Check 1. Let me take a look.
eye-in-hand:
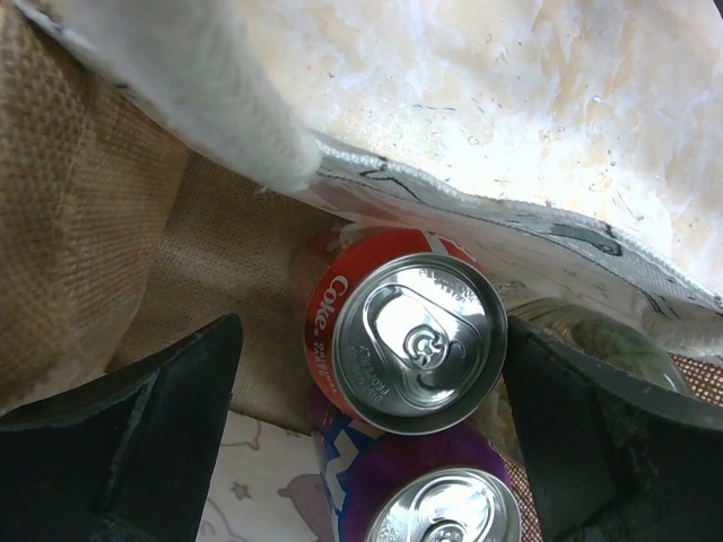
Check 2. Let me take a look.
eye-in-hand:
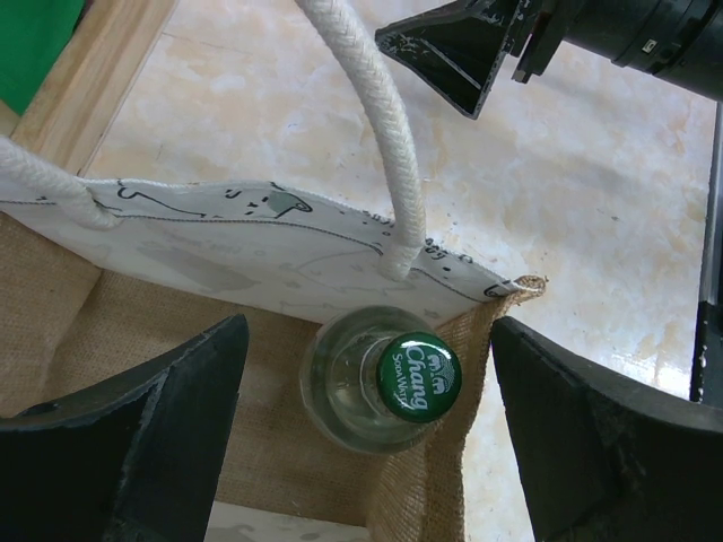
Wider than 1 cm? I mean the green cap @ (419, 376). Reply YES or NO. YES
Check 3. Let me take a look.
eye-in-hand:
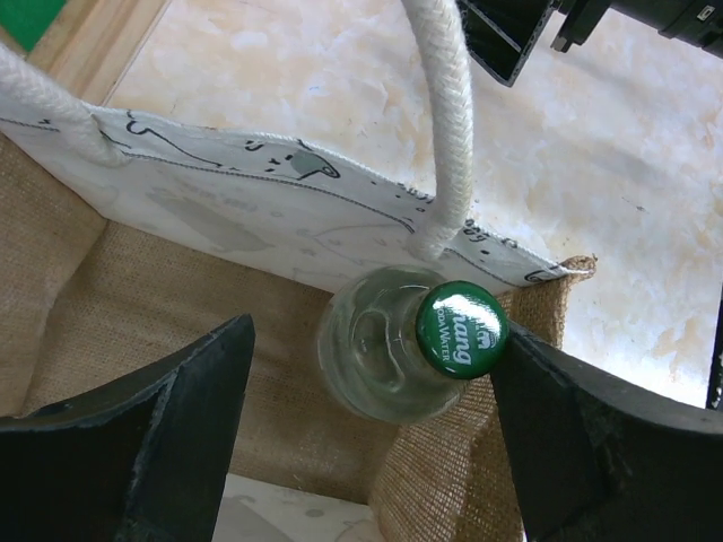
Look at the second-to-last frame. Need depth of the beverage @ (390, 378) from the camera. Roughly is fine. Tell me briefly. The camera sees the beverage @ (390, 378) at a depth of 13 cm.
